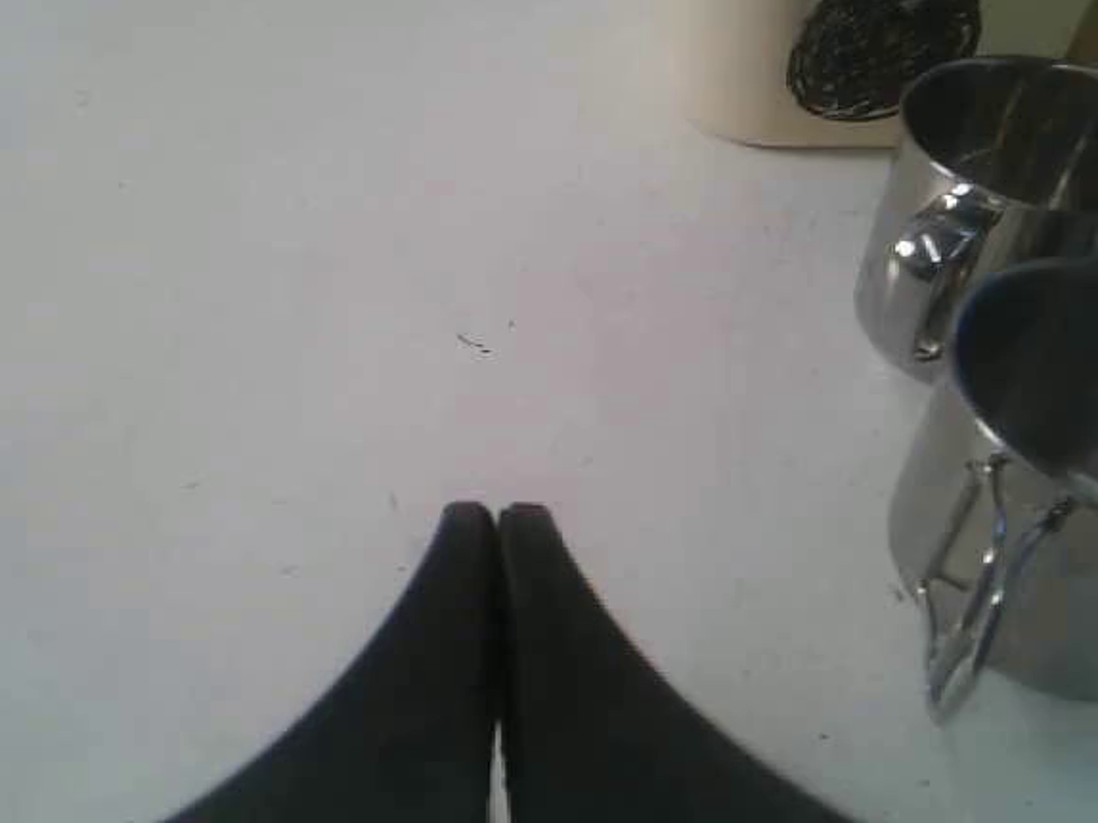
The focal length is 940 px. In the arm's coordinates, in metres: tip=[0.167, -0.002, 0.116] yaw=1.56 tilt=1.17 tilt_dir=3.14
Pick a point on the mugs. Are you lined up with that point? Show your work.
Mugs: at (974, 221)
Spot straight below the gripper: below the picture
Error right in the picture: about 0.130 m
Error up in the picture: about 0.142 m
Picture right, in the arm's axes = (cos(yaw), sin(yaw)) = (cos(1.56), sin(1.56)) = (0.011, 1.000)
Picture up, in the arm's axes = (-sin(yaw), cos(yaw)) = (-1.000, 0.011)
Move = error right * picture right + error up * picture up = 0.130 * (0.011, 1.000) + 0.142 * (-1.000, 0.011) = (-0.141, 0.132) m
Goal = tip + move = (0.167, -0.002) + (-0.141, 0.132) = (0.026, 0.130) m
Length of the move = sqrt((-0.141)^2 + 0.132^2) = 0.193 m
Lined up (within 0.02 m)? 0.193 >= 0.02, so no
